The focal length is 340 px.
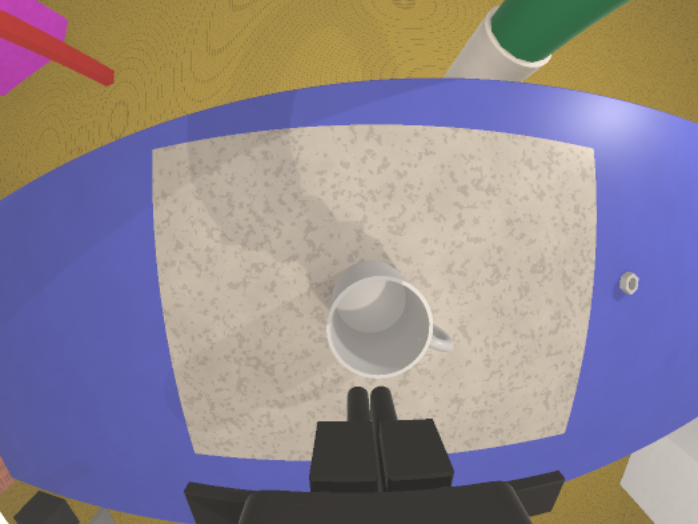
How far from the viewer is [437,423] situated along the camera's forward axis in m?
0.365

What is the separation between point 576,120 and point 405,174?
239 mm

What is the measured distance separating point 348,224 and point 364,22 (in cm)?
124.4

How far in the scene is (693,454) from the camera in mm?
883

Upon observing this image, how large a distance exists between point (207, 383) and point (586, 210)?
50.7 centimetres

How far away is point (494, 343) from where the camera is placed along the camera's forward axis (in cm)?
35.4

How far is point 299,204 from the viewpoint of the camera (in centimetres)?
33.7

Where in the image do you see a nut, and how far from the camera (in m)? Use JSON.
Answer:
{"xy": [632, 283], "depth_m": 0.342}

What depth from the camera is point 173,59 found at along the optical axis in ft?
3.757

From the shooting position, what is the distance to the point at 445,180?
1.099 feet

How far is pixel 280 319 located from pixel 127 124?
1.394m

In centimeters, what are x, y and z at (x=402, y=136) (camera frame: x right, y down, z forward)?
(5.5, -13.1, 33.0)

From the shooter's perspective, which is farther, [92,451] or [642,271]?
[92,451]

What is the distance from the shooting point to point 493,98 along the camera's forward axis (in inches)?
12.79

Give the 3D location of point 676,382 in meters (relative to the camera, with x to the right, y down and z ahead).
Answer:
(0.589, 0.191, 0.367)

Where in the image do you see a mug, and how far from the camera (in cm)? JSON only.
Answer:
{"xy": [380, 322], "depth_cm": 34.6}

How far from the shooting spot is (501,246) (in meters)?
0.342
